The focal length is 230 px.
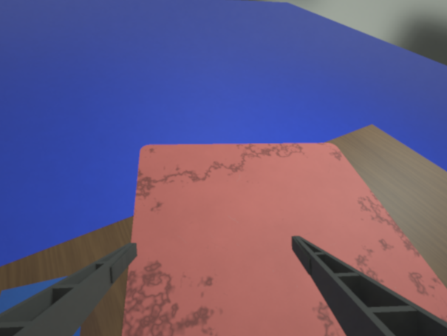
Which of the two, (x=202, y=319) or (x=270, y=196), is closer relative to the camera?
(x=202, y=319)

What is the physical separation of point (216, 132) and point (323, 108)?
97.3 cm

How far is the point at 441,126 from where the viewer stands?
191.2 cm

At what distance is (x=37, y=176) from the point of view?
3.425 ft

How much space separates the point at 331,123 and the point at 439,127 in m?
1.000

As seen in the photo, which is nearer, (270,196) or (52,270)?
(52,270)

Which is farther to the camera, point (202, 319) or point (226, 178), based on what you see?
point (226, 178)

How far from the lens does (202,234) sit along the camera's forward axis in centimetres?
21.8

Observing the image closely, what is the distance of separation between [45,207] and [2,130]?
60.7cm

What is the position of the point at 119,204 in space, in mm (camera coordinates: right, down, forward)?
(-439, 154, 1000)

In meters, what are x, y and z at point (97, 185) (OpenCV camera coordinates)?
(-0.557, 0.076, 1.053)

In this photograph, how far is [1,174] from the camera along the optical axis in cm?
102.5

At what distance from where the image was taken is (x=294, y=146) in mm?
331

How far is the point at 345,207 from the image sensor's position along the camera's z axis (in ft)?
0.866

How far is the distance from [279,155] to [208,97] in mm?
1516

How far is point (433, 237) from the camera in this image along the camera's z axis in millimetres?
252

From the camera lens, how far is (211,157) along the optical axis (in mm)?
292

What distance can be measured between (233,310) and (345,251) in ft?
0.404

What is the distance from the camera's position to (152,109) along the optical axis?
4.983 ft

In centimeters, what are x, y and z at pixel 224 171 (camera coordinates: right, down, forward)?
(0.1, 0.4, 27.8)

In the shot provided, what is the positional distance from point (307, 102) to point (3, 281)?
2.021 meters
